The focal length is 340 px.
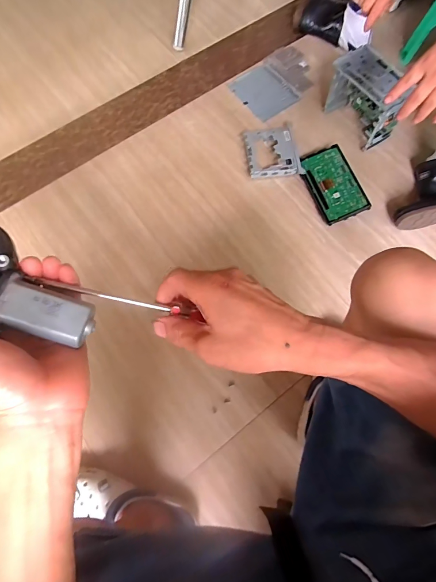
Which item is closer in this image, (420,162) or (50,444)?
(50,444)

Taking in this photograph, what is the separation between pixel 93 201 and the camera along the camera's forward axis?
0.89 m

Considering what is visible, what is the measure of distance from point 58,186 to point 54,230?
0.439 ft

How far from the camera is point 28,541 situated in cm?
21.2

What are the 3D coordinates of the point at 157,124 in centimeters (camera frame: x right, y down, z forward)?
(-17.5, -48.1, 97.1)

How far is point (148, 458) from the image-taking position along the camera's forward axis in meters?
0.70

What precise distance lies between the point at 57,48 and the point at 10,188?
0.53m

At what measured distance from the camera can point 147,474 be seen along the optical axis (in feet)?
2.24

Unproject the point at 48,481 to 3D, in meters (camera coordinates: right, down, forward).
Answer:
(-0.112, 0.126, 0.222)

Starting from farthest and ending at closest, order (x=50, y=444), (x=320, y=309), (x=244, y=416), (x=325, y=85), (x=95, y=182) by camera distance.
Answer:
(x=325, y=85) → (x=95, y=182) → (x=320, y=309) → (x=244, y=416) → (x=50, y=444)

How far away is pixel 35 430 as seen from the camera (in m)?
0.22

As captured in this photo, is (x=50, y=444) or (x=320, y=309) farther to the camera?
(x=320, y=309)

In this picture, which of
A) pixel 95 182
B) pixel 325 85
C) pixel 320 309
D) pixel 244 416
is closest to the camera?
pixel 244 416

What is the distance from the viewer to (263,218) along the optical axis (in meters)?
0.88

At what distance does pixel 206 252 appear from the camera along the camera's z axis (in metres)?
0.84

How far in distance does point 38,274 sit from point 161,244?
0.56m

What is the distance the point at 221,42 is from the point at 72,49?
479 mm

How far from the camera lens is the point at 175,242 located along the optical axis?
835 mm

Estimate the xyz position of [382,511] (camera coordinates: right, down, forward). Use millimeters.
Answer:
(167, 224, 342)

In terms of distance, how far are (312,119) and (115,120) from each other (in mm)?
571

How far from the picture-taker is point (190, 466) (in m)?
0.69

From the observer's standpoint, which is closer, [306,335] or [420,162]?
[306,335]

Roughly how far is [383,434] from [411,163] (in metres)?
0.85
